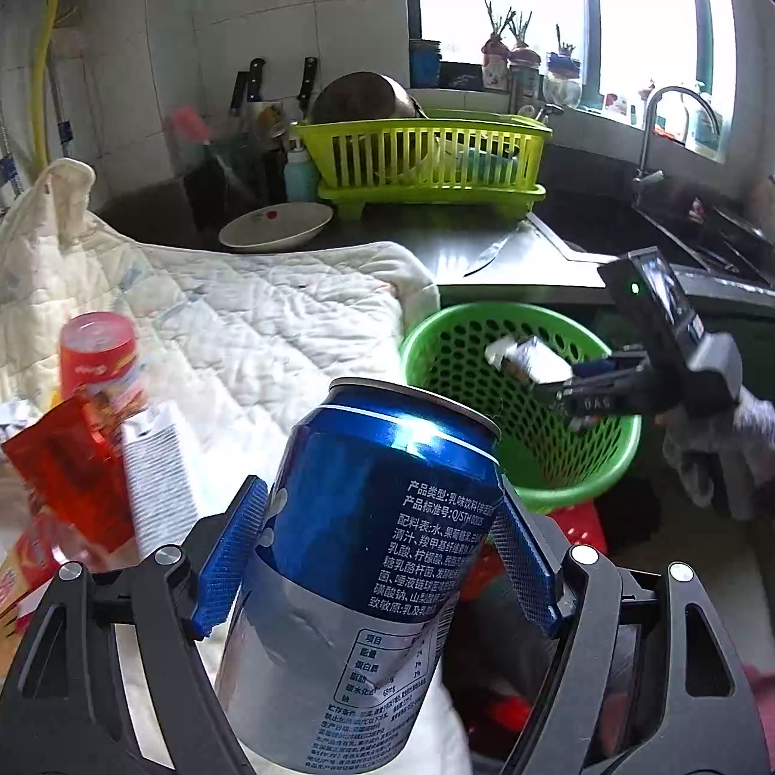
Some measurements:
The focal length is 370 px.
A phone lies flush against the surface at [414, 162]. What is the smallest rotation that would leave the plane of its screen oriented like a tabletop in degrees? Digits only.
86
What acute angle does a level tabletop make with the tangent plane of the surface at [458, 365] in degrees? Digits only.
85
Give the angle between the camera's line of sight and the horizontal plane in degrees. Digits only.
47
